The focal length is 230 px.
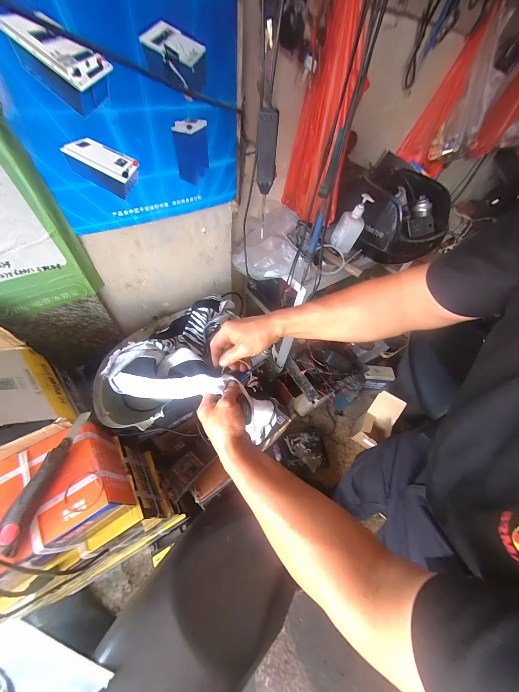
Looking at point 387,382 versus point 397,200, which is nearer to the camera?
point 397,200

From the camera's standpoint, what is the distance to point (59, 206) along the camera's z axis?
399 millimetres

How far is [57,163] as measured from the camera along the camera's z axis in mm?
362

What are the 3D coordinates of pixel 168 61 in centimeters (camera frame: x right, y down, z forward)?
(-14.0, -44.0, 35.4)

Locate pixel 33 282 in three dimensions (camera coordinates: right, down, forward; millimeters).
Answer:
(-437, -123, 443)

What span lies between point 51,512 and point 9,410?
0.558 feet

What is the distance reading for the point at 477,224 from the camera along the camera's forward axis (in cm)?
171.7

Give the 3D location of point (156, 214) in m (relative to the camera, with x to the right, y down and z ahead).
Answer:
(-0.222, -0.281, 0.491)

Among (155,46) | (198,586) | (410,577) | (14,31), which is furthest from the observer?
(198,586)

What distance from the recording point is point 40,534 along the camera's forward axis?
1.109 feet

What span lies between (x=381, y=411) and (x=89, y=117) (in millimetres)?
1359

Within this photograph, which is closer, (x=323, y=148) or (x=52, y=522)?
(x=52, y=522)

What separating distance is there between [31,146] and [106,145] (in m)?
0.100

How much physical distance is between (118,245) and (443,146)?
4.344 feet

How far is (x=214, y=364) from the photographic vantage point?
40.3cm

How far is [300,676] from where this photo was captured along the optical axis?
2.350ft

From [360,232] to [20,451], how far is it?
99.7 centimetres

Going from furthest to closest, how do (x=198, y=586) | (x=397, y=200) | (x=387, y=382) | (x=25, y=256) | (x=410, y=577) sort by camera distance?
(x=387, y=382) → (x=397, y=200) → (x=198, y=586) → (x=25, y=256) → (x=410, y=577)

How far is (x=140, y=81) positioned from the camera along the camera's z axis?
34.7 cm

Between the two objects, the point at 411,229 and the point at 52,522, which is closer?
the point at 52,522

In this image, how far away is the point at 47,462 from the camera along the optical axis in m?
0.366

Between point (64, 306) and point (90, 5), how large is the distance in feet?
1.502

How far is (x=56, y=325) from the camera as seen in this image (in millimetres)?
523
